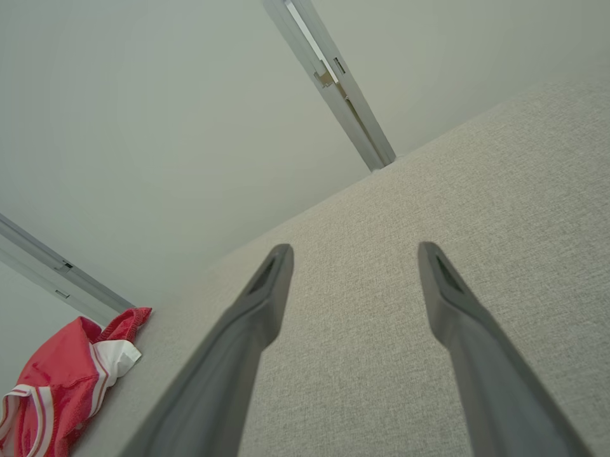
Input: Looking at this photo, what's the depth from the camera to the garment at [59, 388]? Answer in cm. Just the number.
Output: 43.0
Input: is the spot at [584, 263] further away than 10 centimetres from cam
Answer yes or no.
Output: Yes.
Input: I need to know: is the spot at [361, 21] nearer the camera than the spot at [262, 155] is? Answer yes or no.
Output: Yes.
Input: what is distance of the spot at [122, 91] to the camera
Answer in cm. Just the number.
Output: 74.6
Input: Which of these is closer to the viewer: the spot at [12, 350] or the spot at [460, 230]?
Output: spot at [460, 230]
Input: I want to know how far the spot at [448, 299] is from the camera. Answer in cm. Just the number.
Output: 8.0
